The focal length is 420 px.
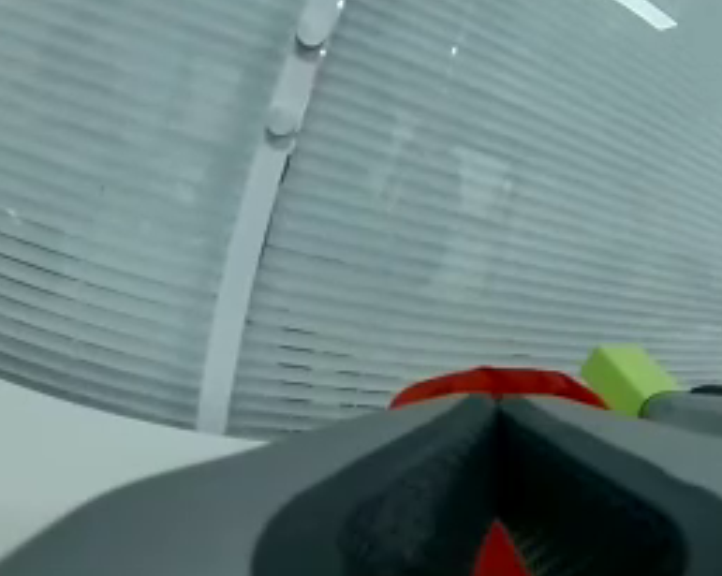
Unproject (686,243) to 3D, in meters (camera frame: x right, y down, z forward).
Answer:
(0.531, -0.051, 0.565)

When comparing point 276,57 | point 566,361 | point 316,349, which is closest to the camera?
point 276,57

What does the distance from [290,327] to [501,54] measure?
15.56 inches

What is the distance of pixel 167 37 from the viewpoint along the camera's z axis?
37.5 cm

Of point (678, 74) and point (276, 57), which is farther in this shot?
point (678, 74)

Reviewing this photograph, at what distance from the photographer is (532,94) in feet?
1.471

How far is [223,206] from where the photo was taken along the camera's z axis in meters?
0.434

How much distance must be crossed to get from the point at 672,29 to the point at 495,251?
0.469 meters

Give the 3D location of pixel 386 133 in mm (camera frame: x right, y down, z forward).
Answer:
(22, -163, 436)

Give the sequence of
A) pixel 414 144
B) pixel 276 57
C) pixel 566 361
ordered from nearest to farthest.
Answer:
pixel 276 57 < pixel 414 144 < pixel 566 361

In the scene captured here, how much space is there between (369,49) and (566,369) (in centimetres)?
50.3

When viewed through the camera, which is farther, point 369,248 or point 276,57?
point 369,248

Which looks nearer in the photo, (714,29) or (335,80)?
(335,80)

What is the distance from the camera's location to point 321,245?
460mm

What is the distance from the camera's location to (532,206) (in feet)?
1.613

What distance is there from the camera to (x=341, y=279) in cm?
47.5

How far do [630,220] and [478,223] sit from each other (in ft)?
0.833

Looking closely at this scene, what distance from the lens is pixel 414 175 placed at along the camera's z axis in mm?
455

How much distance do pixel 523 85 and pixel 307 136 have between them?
26.6cm

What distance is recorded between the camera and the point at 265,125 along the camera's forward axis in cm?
40.2

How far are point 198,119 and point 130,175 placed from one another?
8.6 cm

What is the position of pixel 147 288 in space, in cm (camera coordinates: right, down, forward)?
(-21.8, 0.6, 44.4)

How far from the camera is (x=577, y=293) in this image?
1.778 feet
